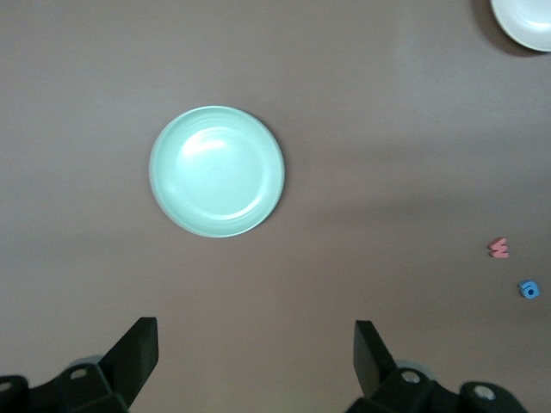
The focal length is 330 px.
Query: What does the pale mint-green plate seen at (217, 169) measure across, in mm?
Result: Around 204 millimeters
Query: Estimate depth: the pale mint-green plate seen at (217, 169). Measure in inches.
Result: Around 20.7 inches
